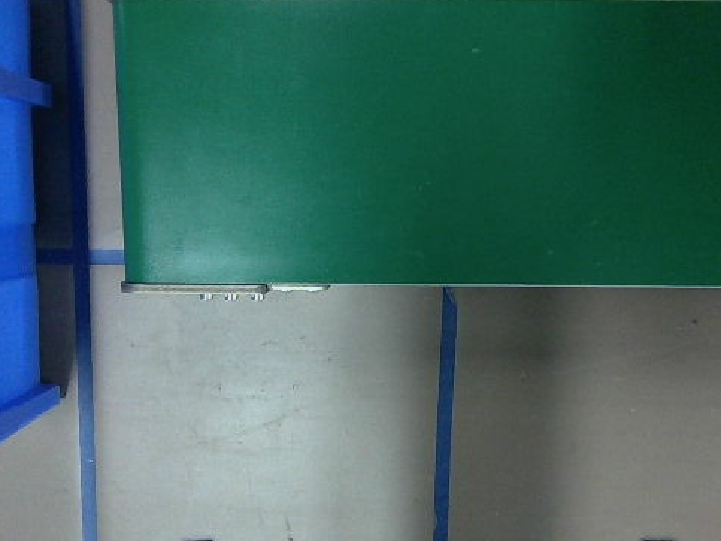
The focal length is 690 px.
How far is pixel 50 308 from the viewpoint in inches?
18.06

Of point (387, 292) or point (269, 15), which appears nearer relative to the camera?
point (269, 15)

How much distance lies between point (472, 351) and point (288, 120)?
19.1cm

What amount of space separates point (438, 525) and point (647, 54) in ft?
1.051

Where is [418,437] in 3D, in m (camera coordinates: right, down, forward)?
(0.039, 0.112, 0.461)

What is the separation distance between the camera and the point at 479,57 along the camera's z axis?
37.1cm

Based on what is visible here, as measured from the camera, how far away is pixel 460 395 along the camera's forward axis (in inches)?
17.99

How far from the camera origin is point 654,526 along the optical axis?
1.515 ft

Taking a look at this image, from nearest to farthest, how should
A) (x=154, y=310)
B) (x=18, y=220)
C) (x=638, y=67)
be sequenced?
(x=638, y=67) → (x=18, y=220) → (x=154, y=310)

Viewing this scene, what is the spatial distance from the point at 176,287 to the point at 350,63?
15.3cm

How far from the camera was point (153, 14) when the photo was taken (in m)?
0.371

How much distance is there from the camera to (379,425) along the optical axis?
1.511 feet

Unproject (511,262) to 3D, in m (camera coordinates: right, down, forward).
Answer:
(0.083, -0.004, 0.378)

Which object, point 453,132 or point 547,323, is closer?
point 453,132

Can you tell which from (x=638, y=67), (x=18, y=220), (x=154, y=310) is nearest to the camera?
(x=638, y=67)

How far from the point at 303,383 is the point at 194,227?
0.445 feet

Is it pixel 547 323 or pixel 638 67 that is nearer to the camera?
pixel 638 67

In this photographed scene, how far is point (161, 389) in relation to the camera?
18.21 inches

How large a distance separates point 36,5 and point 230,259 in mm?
211

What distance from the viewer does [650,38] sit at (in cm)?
36.8

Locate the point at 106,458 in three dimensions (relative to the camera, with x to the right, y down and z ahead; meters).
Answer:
(-0.172, 0.127, 0.468)

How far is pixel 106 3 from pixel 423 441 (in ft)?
1.126

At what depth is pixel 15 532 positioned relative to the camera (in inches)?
18.68
